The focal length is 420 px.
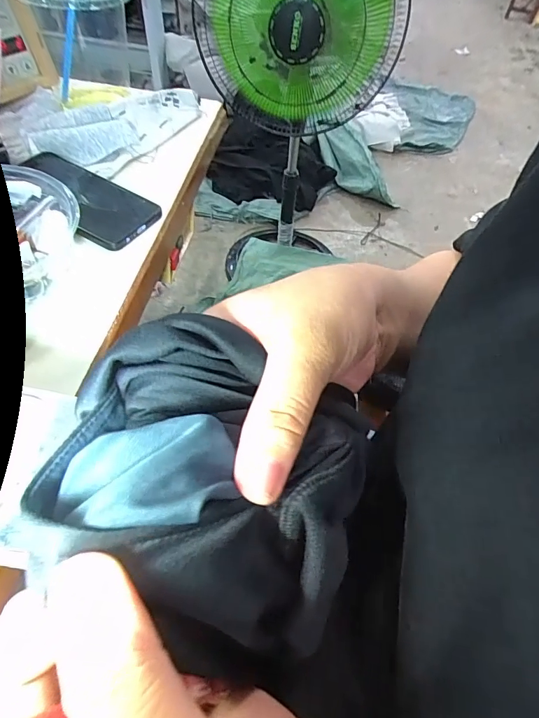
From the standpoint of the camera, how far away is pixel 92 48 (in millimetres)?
1933

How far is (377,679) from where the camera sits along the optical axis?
20.8cm

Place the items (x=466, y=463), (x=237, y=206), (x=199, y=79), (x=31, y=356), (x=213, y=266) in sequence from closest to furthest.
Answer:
(x=466, y=463) < (x=31, y=356) < (x=213, y=266) < (x=237, y=206) < (x=199, y=79)

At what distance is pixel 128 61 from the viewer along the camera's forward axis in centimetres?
202.6

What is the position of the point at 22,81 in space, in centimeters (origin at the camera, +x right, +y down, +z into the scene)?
(-31.2, -35.1, 53.3)

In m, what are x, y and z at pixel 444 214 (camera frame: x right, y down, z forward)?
(0.752, -0.622, 1.815)

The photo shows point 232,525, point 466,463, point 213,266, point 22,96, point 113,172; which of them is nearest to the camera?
point 232,525

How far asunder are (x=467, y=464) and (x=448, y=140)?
250.8cm

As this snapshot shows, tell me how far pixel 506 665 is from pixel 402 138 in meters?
2.46

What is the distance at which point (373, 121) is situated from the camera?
80.18 inches

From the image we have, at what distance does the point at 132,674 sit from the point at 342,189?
6.446 feet

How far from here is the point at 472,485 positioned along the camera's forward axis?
161mm

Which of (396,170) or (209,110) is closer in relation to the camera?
(209,110)

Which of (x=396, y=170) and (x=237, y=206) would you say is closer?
(x=237, y=206)

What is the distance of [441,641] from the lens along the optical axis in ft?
0.48

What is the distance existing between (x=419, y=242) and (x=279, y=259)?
2.116 feet

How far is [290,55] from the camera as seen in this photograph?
86.3 cm

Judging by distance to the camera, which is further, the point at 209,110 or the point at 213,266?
the point at 213,266

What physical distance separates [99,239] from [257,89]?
2.332ft

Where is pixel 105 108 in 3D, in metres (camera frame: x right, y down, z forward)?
(-0.193, -0.295, 0.497)

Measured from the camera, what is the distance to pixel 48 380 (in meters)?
0.32

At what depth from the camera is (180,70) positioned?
78.00 inches

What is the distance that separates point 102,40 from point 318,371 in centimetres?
237.8
